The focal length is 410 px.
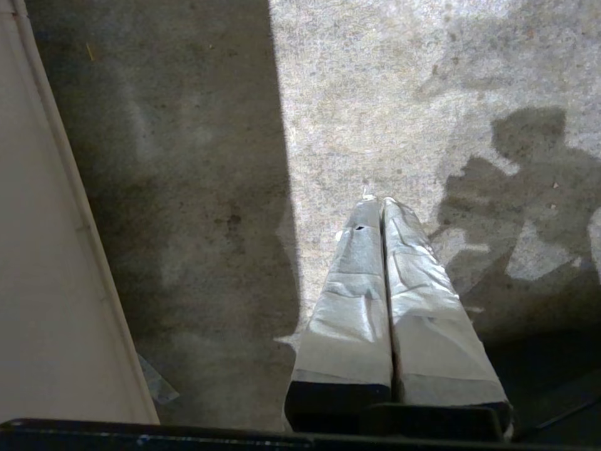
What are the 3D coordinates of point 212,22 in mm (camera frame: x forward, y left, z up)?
(398, 82, 193)

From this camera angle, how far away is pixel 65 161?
0.30 m

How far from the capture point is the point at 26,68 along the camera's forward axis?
0.891 feet

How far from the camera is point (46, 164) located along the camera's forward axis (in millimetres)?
281

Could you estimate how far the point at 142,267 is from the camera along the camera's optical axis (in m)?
0.52

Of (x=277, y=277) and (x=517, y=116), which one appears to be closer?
(x=517, y=116)

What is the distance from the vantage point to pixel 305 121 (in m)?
0.42

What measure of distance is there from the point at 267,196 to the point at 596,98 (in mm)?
346

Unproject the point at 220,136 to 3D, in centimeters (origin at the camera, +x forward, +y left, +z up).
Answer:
(43.8, 8.3, 9.3)

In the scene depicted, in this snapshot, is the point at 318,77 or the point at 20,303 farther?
the point at 318,77

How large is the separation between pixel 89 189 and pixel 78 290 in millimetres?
214

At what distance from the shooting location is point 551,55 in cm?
35.8

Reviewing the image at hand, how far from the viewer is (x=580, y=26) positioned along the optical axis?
34.6cm

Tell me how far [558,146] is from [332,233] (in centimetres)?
25.1

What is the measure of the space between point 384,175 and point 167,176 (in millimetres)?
238

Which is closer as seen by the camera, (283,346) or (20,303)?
(20,303)

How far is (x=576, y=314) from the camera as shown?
0.45m

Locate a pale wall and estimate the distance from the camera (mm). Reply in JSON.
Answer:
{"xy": [9, 238], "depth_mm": 246}
